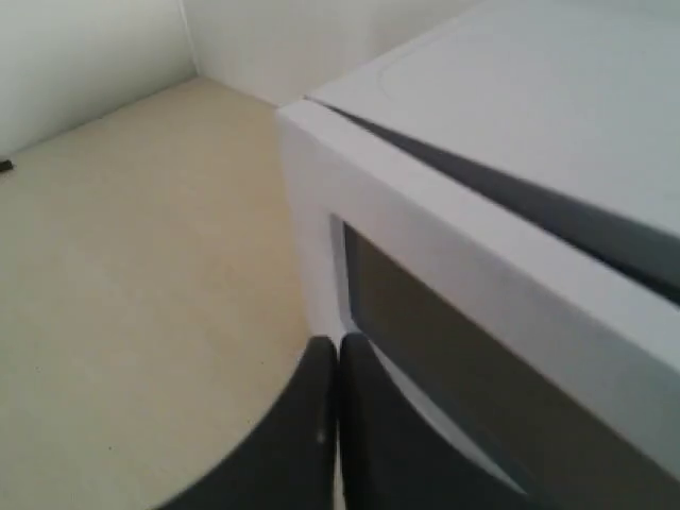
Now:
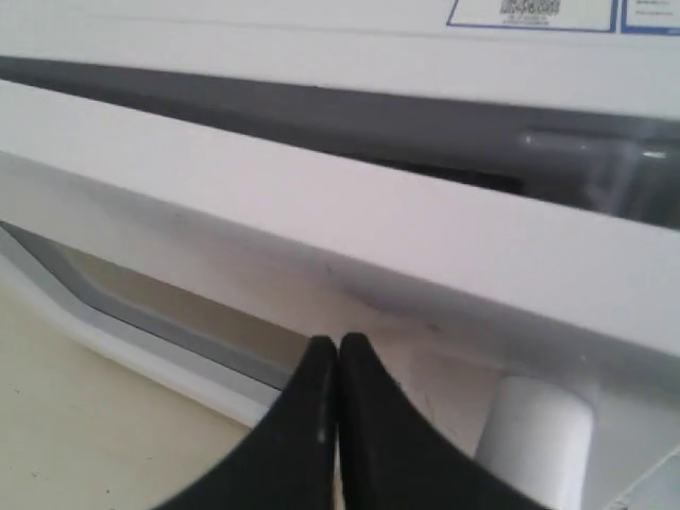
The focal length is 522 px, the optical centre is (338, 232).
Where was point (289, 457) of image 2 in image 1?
on the gripper
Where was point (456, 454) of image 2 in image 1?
on the gripper
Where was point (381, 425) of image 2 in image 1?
on the gripper
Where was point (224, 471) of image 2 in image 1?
on the gripper
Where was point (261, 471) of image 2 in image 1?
on the gripper
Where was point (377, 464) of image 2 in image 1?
on the gripper
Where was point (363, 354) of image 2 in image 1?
on the gripper
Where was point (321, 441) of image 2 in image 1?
on the gripper
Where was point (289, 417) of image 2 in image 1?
on the gripper
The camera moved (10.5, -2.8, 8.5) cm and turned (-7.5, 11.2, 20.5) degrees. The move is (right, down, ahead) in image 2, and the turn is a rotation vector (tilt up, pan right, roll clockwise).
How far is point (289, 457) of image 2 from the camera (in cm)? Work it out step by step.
Same point in image 1: it moves with the camera, so can't triangulate
Estimated depth ≈ 7.0 cm
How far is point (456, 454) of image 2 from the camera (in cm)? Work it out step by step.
Same point in image 1: it moves with the camera, so can't triangulate
Estimated depth ≈ 7.1 cm
